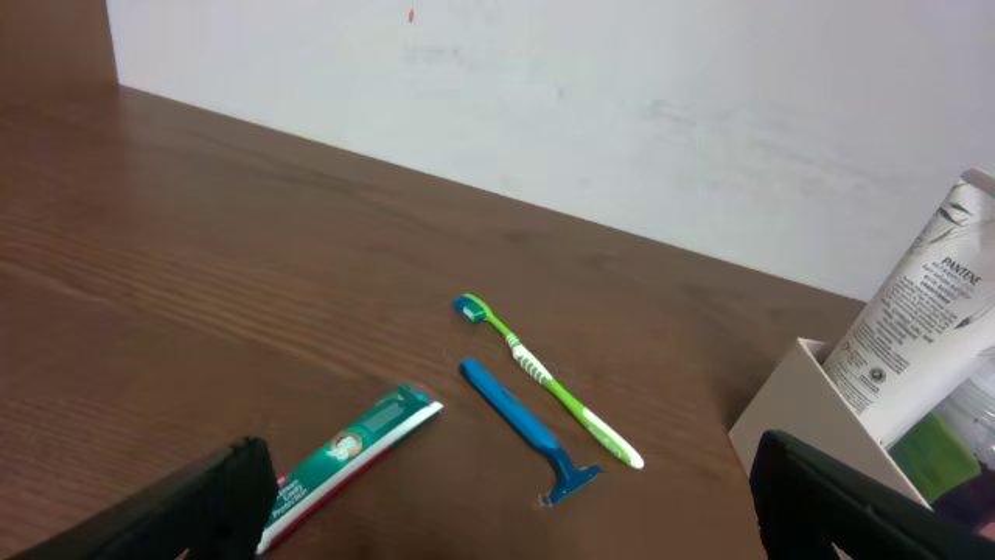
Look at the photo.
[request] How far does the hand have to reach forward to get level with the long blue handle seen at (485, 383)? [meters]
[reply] In the pointing direction, the distance still to close between the jaws and the long blue handle seen at (485, 383) is 0.196 meters.
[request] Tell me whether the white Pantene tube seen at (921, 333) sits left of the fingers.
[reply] no
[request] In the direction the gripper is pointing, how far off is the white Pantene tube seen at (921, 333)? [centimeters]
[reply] The forward offset of the white Pantene tube seen at (921, 333) from the gripper's fingertips along the gripper's pointing direction is 14.3 centimeters.
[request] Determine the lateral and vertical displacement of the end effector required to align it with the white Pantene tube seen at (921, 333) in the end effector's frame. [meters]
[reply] To line the gripper up with the white Pantene tube seen at (921, 333) in its own frame, it should move 0.211 meters to the right and 0.062 meters down.
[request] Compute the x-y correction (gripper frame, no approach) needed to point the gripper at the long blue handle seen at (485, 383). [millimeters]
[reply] The alignment correction needed for the long blue handle seen at (485, 383) in the gripper frame is 10 millimeters to the left and 133 millimeters down.
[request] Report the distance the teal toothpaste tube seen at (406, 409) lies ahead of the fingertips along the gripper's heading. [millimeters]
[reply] Moving straight along its axis, the tool tip reaches the level of the teal toothpaste tube seen at (406, 409) after 161 millimeters.
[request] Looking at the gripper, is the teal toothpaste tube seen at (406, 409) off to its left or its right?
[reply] Relative to the end effector, the teal toothpaste tube seen at (406, 409) falls on the left.
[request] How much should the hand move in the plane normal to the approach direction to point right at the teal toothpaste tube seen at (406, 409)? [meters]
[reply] To line the gripper up with the teal toothpaste tube seen at (406, 409) in its own frame, it should move 0.055 meters to the left and 0.125 meters down.
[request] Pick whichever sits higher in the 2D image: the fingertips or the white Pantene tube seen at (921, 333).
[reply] In the 2D image, the white Pantene tube seen at (921, 333) appears higher than the fingertips.
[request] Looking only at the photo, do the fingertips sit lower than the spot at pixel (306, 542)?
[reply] No.
